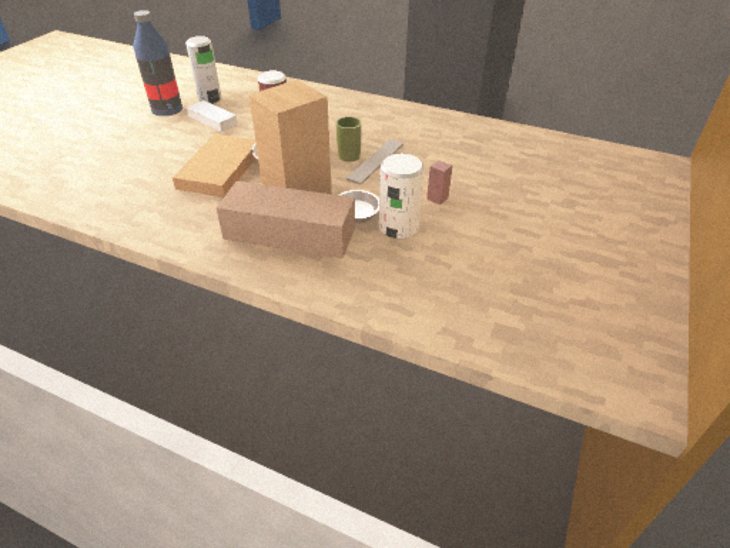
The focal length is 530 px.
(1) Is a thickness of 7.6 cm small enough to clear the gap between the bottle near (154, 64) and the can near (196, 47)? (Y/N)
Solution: N.
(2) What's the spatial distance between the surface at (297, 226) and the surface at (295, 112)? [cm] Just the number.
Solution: 17.1
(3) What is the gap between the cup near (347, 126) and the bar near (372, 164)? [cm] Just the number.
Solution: 1.9
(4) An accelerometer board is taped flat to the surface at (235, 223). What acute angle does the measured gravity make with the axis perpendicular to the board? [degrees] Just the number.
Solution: 90
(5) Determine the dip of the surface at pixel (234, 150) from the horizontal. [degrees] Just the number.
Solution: 0
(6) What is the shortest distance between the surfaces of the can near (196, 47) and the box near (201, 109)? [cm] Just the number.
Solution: 2.2
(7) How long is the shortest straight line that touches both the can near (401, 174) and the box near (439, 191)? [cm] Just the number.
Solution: 6.4
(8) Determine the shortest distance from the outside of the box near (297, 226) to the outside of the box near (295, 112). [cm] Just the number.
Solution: 0.8
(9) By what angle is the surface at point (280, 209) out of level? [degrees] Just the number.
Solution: 0
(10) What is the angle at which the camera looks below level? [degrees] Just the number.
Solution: 43
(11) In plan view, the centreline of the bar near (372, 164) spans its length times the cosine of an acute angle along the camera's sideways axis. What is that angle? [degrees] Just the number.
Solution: 59
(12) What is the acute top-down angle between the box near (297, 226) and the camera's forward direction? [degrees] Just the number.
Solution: 77
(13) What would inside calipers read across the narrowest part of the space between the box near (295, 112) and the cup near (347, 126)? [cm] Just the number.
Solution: 8.4
